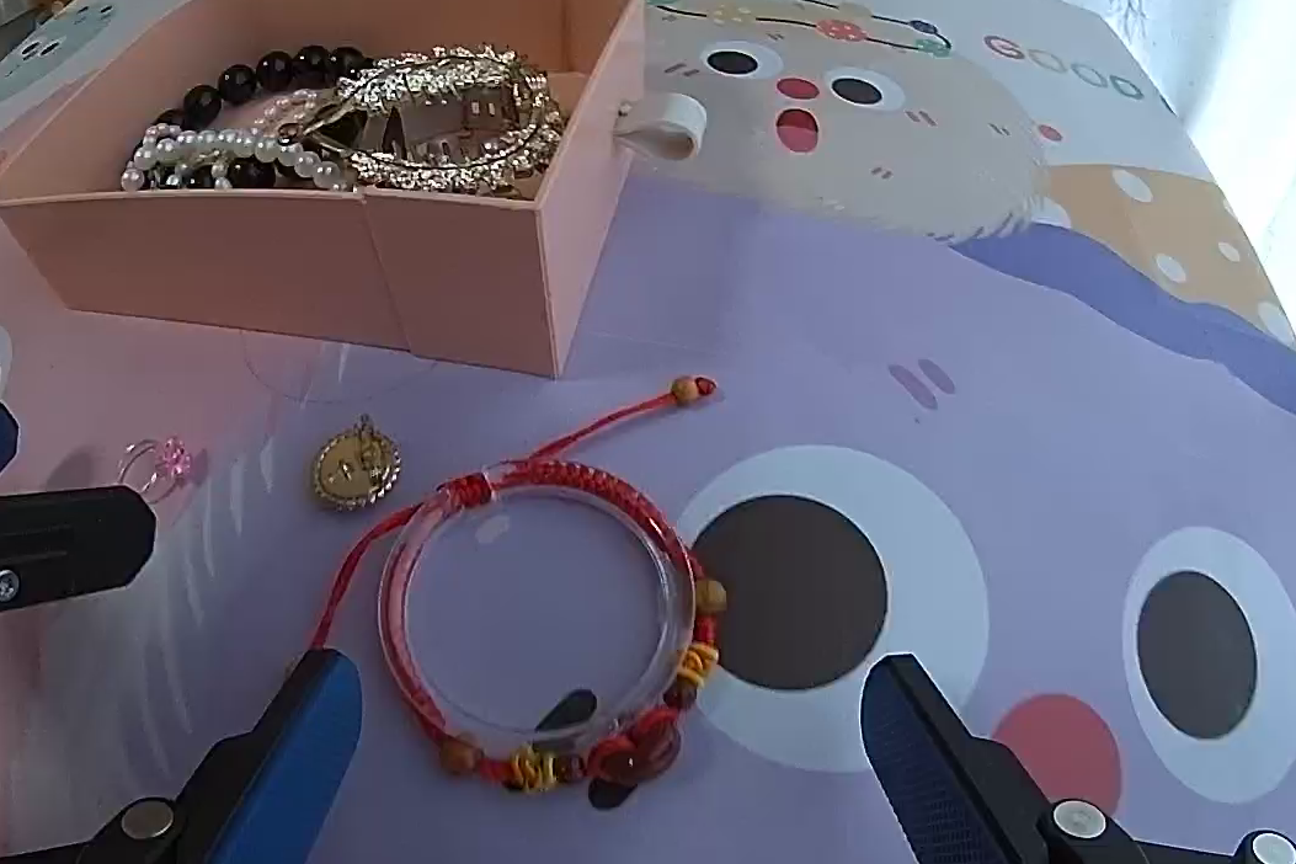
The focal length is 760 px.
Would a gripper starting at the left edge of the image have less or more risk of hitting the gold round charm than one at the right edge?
More
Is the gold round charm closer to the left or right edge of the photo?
Left
